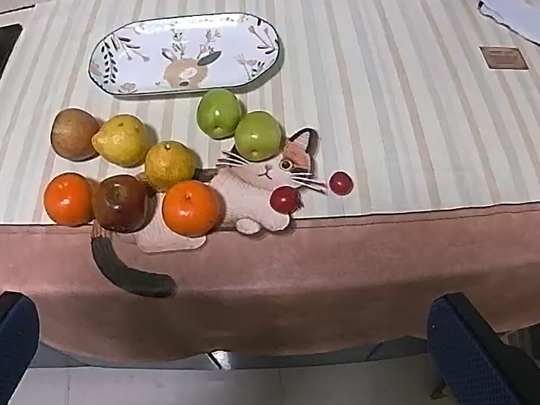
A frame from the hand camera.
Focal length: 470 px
Operator: What's the span of the oval plate along its longest direction in cm? No need to be exact.
Robot: 28
Operator: Could you estimate how far the oval plate is from the camera in cm? No need to be exact.
Robot: 69
